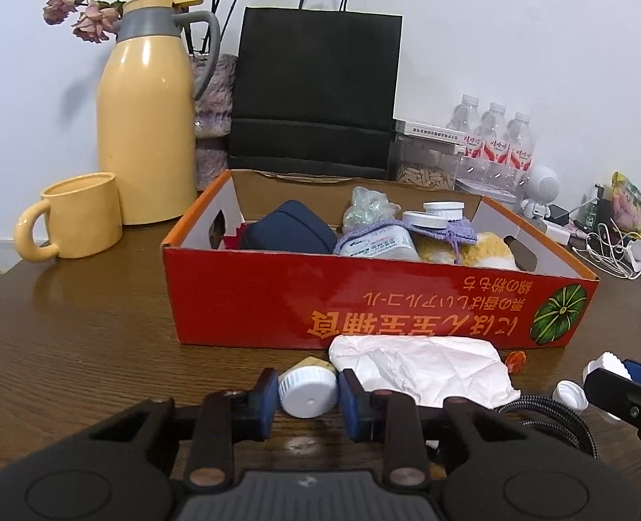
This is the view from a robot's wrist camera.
* **pixel (228,335) depth (from camera):** 206 mm
* **pixel (269,260) depth:** 182 mm
* **distance camera to pixel (266,136):** 515 mm
* **pixel (411,325) / pixel (266,136) distance:** 413 mm
* **nearer the camera, pixel (519,268) or pixel (133,332):** pixel (133,332)
